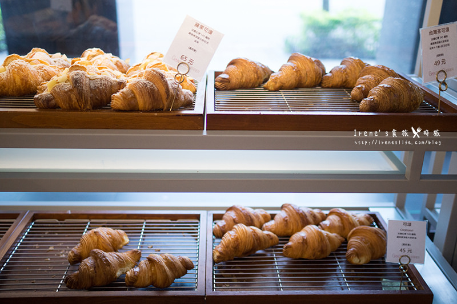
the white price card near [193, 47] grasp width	2.6 in
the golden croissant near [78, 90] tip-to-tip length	5.5 in
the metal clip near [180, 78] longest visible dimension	3.1 in
